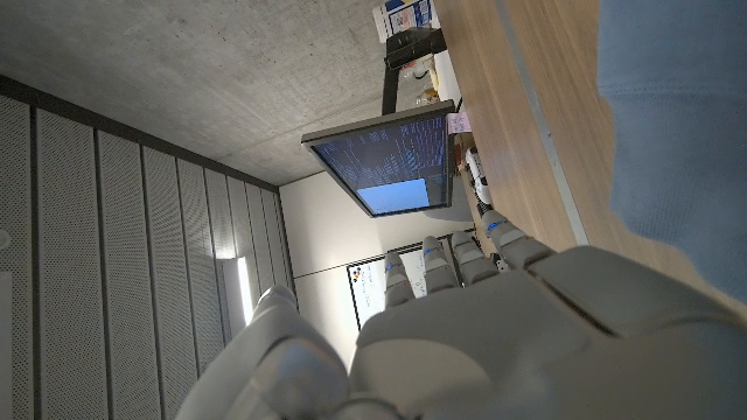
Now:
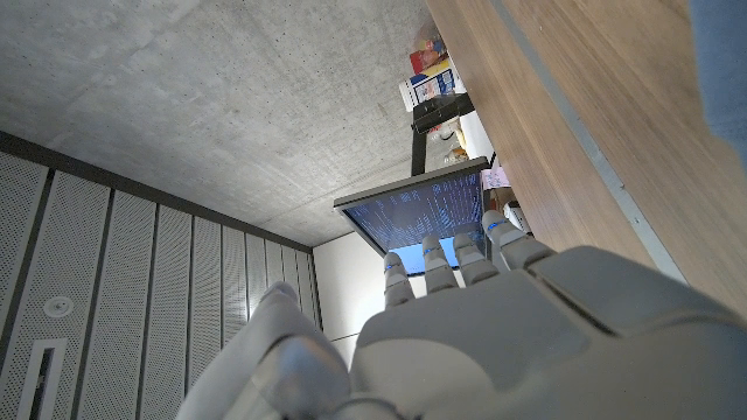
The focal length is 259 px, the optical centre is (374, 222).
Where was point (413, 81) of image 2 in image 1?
[389, 6]
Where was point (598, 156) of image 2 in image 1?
[536, 107]
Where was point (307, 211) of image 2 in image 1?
[272, 147]
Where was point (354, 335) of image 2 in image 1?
[322, 271]
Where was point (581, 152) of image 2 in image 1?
[526, 102]
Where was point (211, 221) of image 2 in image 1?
[163, 152]
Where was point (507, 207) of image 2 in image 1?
[468, 152]
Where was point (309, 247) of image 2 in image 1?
[275, 186]
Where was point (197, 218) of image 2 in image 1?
[146, 148]
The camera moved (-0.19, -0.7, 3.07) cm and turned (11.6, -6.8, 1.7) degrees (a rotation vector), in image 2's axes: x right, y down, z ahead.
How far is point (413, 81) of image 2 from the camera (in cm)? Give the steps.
Match in image 1: (389, 6)
Lens distortion: small, but non-square pixels can throw off triangulation
Depth ~ 98.0 cm
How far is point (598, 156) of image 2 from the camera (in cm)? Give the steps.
Match in image 1: (536, 107)
Lens distortion: small, but non-square pixels can throw off triangulation
Depth ~ 21.5 cm
